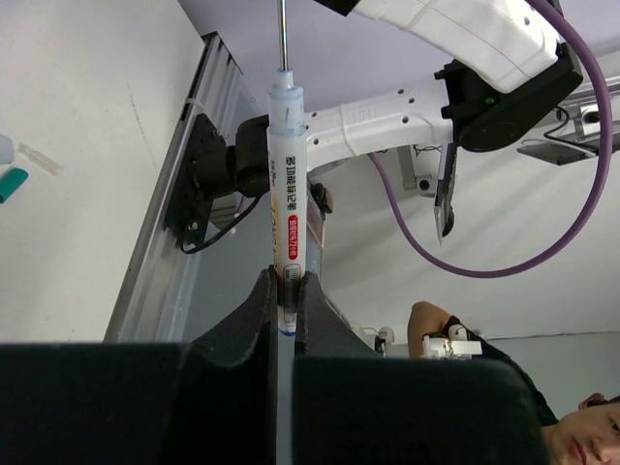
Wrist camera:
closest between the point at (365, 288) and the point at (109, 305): point at (109, 305)
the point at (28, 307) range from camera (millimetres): 299
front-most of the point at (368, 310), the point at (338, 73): point at (338, 73)
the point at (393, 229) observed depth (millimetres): 1344
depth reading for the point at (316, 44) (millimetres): 669
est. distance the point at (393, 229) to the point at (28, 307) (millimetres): 1172
